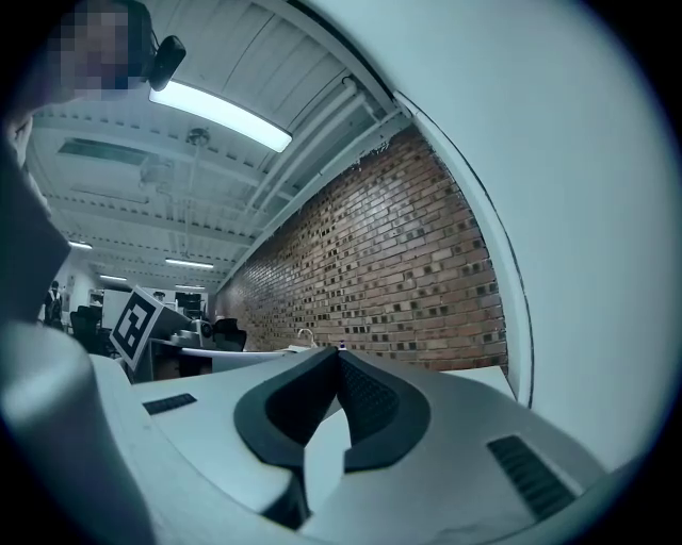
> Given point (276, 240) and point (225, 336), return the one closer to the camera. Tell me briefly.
Should be point (225, 336).
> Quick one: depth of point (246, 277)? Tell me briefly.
Close to 295.2 centimeters.
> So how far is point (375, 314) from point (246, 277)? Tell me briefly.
Just about 286.3 centimeters.
